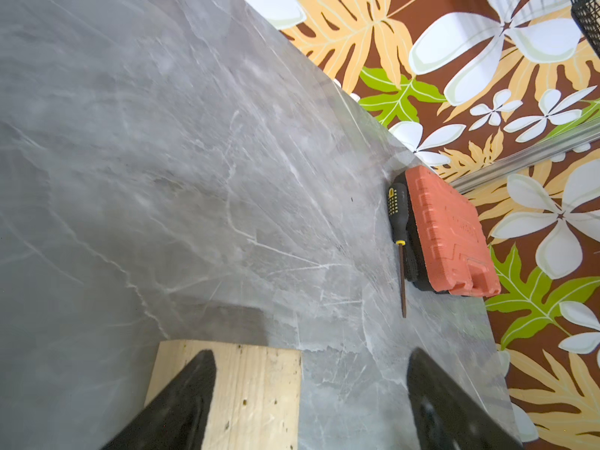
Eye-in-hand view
the point at (155, 183) camera distance (inches): 7.2
the point at (461, 143) depth from viewpoint (inches): 23.4
the point at (167, 144) z-depth (inches): 7.8
depth of the point at (271, 210) (inches): 9.6
the point at (227, 416) depth (from camera) (inches): 5.2
